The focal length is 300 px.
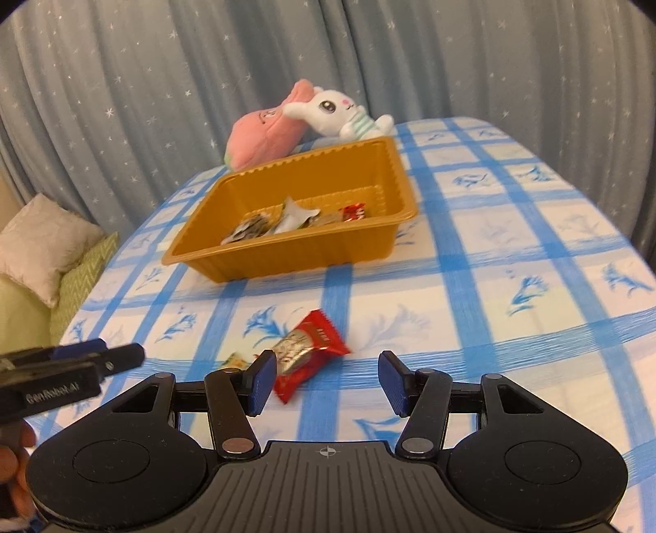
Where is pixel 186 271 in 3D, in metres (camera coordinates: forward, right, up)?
(0.392, -0.193, 0.017)

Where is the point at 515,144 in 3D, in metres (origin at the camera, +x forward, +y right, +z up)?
(0.438, 0.343, 0.253)

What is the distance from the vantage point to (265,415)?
20.8 cm

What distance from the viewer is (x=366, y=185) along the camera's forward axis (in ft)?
1.357

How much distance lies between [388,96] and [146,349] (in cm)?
73.2

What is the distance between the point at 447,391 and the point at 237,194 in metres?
0.435

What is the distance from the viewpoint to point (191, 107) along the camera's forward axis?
69.8 centimetres

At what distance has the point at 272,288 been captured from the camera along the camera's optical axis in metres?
0.315

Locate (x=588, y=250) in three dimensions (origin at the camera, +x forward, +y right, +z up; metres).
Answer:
(0.227, 0.267, 0.034)

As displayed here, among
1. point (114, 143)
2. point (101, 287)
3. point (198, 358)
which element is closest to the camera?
point (198, 358)

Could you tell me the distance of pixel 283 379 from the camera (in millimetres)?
206

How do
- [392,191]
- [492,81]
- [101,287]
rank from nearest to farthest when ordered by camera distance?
[392,191]
[101,287]
[492,81]

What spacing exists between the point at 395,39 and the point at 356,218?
52.1 cm

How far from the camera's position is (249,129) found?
0.526 meters

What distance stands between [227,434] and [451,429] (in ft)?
0.471

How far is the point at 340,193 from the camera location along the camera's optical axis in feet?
1.390

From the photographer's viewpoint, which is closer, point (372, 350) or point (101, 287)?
point (372, 350)

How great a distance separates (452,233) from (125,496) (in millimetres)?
332

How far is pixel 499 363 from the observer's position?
0.186 metres

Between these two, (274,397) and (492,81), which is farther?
(492,81)

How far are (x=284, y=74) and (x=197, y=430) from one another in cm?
85.4

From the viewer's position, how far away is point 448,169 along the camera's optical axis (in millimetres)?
412

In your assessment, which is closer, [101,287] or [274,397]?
[274,397]
